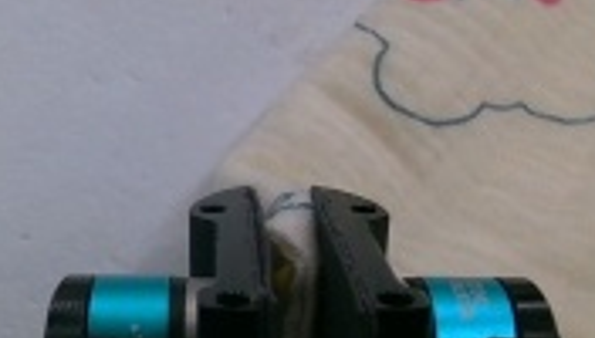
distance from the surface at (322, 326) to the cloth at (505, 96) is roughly 7.3 centimetres
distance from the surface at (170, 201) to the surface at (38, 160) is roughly 2.5 centimetres
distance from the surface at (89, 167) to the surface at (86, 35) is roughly 3.1 centimetres
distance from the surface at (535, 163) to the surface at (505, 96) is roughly 1.6 centimetres
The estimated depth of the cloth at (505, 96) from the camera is 14.5 centimetres.
